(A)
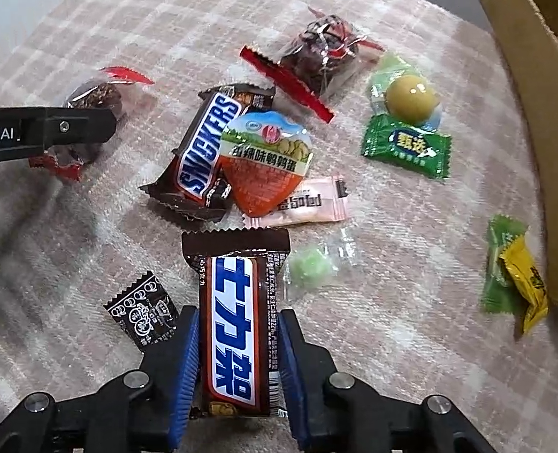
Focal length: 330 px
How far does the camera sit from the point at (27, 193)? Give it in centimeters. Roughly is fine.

16cm.

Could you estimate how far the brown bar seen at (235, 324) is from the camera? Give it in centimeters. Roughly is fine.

11cm.

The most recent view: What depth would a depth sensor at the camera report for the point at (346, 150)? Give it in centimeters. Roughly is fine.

16cm.

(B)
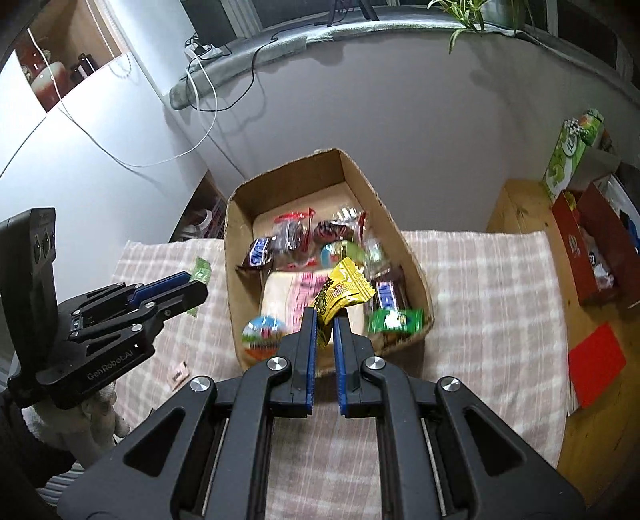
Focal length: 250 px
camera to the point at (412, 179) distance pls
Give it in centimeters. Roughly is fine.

67cm.

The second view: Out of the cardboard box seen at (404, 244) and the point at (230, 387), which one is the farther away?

The cardboard box seen at (404, 244).

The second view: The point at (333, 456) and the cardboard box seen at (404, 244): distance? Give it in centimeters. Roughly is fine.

22cm.

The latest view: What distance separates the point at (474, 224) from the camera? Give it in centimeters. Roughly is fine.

76cm.

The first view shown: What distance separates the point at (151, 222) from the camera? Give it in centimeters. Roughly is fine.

15cm.

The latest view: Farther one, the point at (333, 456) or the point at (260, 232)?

The point at (260, 232).

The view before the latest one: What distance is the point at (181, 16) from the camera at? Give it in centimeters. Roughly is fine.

20cm.

